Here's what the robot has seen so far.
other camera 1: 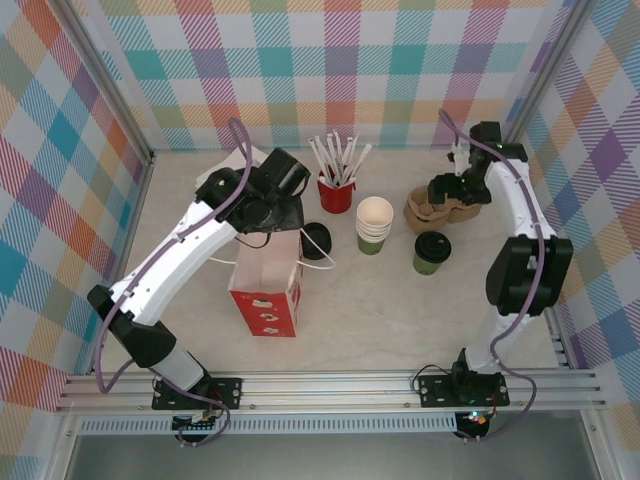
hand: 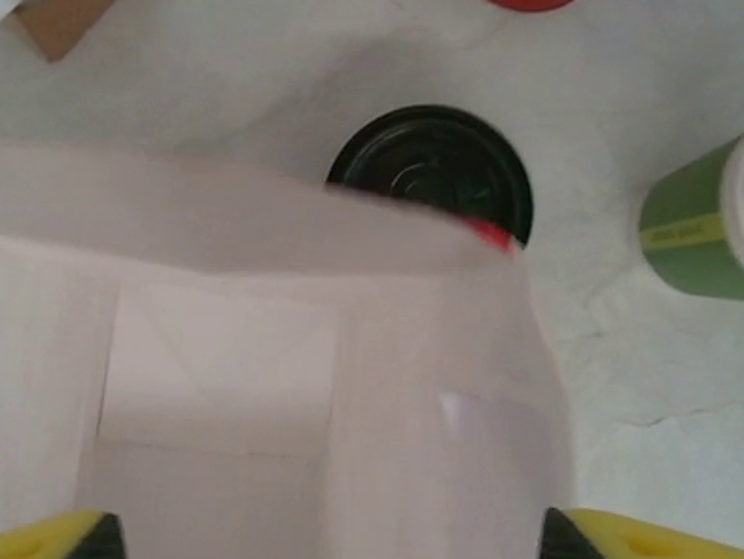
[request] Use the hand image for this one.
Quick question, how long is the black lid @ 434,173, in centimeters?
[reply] 7.7 centimeters.
